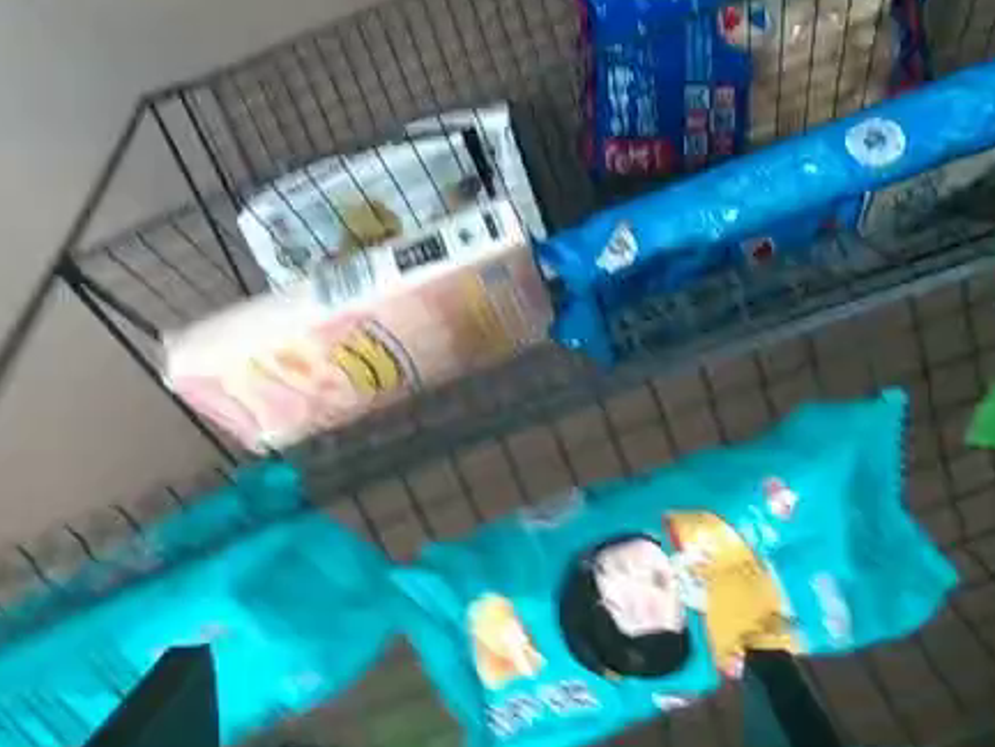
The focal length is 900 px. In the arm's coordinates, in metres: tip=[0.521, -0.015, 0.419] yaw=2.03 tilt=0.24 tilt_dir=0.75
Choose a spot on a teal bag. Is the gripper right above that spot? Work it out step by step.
Teal bag: pixel (595, 609)
Going straight down, the gripper lands at: (475, 294)
Gap right in the picture ≈ 0.024 m
Gap up in the picture ≈ -0.015 m
Picture right, in the arm's axes = (cos(yaw), sin(yaw)) = (cos(2.03), sin(2.03)) = (-0.443, 0.896)
Picture up, in the arm's axes = (-sin(yaw), cos(yaw)) = (-0.896, -0.443)
Move = gap right × picture right + gap up × picture up = 0.024 × (-0.443, 0.896) + (-0.015) × (-0.896, -0.443) = (0.003, 0.028) m
Target = tip + move = (0.521, -0.015) + (0.003, 0.028) = (0.524, 0.013) m
Length of the move = √(0.003² + 0.028²) = 0.028 m
Lined up (within 0.02 m)? 0.028 ≥ 0.02, so no
